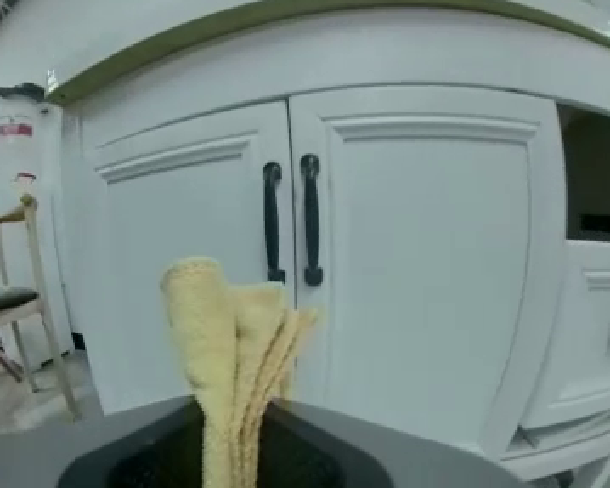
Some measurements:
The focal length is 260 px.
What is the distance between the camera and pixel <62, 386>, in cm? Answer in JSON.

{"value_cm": 45.7}

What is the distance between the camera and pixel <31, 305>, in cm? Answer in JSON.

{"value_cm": 40.3}

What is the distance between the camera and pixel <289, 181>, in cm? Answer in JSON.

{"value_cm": 25.6}

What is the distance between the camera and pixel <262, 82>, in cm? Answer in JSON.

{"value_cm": 24.9}

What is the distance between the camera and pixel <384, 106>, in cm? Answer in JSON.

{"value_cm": 24.2}

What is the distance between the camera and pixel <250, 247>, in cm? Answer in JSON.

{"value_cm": 26.8}

